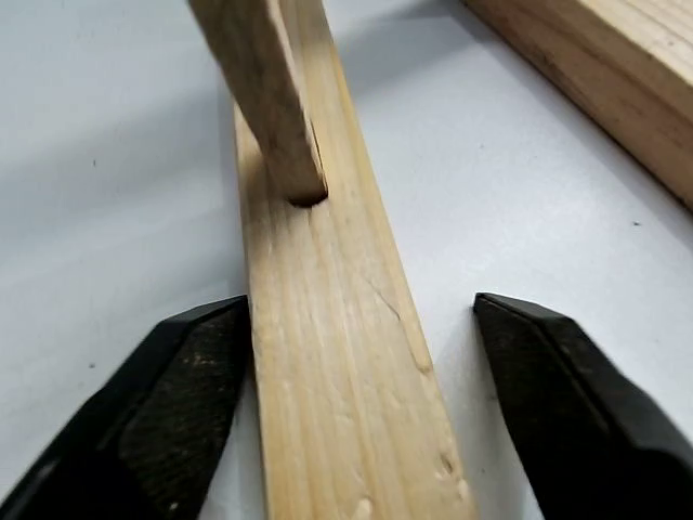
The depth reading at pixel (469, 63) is 14.6 centimetres.
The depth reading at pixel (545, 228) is 10.9 centimetres.
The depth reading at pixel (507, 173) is 11.9 centimetres.
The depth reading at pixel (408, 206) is 11.4 centimetres.
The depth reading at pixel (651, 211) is 11.2 centimetres.
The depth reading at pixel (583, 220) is 11.1 centimetres.
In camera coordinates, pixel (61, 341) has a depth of 9.3 centimetres.
